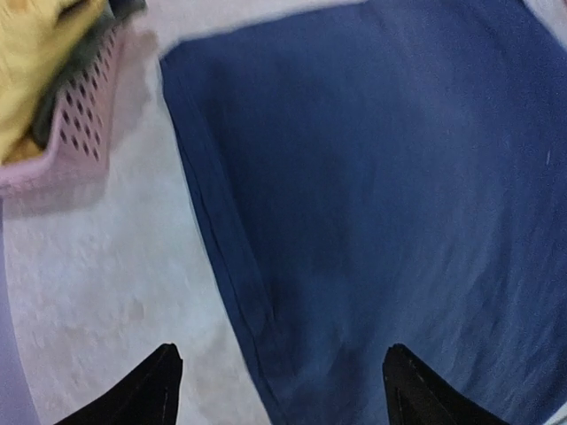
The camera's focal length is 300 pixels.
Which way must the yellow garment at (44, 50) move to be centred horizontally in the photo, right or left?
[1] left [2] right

[2]

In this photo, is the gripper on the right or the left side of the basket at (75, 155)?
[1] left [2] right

[2]

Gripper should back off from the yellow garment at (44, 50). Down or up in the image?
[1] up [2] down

[2]

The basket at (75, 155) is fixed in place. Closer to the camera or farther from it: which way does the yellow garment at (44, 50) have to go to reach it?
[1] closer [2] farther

[2]

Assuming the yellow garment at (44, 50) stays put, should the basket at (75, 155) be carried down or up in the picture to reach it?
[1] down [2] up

[2]

